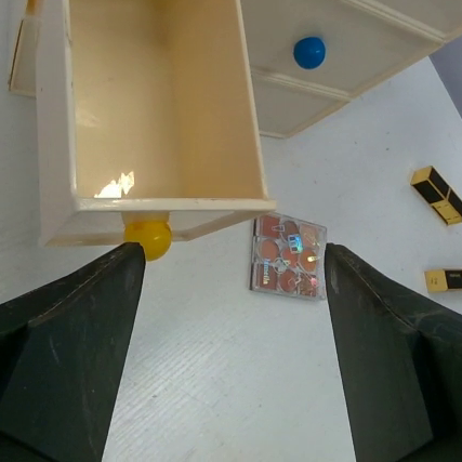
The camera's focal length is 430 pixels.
1. If the palette at pixel [288, 245] were turned to face away from the yellow knob at pixel [153, 234], which way would it face in the image, right or left?
right
2. If you traced a finger across the picture starting from its right side, would it hit the palette at pixel [288, 245] after the yellow knob at pixel [153, 234]?
no
3. Suppose a depth sensor read the yellow knob at pixel [153, 234] as exactly as far away as the palette at pixel [288, 245], and the reading for the palette at pixel [288, 245] was accurate. Was the reading for the yellow knob at pixel [153, 234] too high or too low?
too high
